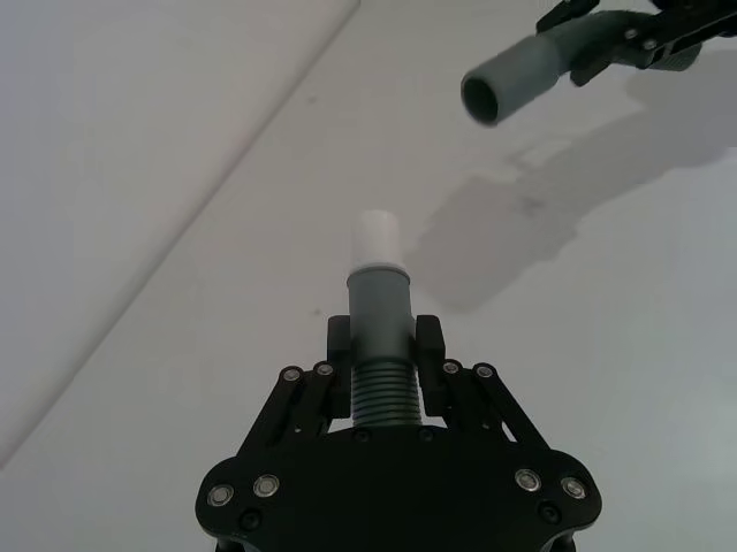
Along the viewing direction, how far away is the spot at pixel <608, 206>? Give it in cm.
It's 36.9 cm away.

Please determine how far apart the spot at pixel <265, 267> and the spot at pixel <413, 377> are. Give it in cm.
I get 25.5 cm.

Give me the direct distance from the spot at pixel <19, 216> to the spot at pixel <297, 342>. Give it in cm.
About 20.6 cm apart.

